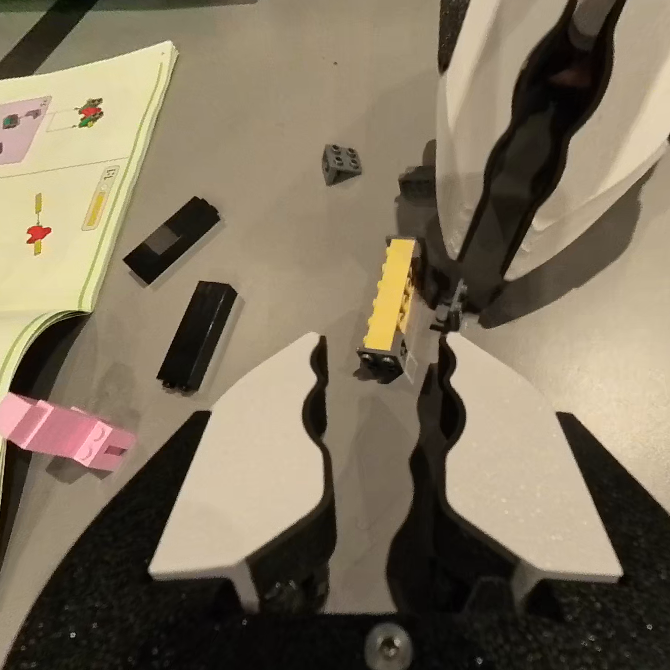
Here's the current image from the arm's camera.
Camera distance of point (43,3)? Tell me briefly. Around 40.0 cm.
Camera distance of point (147,220)? Tell me briefly. Around 24.0 cm.
Camera distance of point (578,130)? Tell me briefly. Around 11.5 cm.
Camera distance of point (611,253)? Tell me briefly. Around 15.2 cm.
Camera distance of point (408,33)? Tell me briefly. Around 24.8 cm.
Camera distance of point (186,63)? Tell me briefly. Around 29.9 cm.
How far away from the viewer does point (610,70) sit? Tell me briefly. Depth: 11.0 cm.
Using depth, how far is point (186,63) from point (408,33)? Tell me briefly. Close to 14.8 cm.
